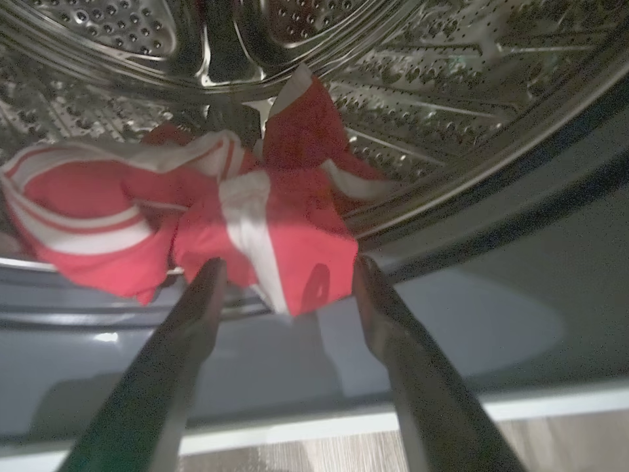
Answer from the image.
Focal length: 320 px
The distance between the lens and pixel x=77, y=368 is 140 mm.
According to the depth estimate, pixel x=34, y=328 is 142 mm from the camera.
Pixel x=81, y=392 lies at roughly 137 mm from the camera.
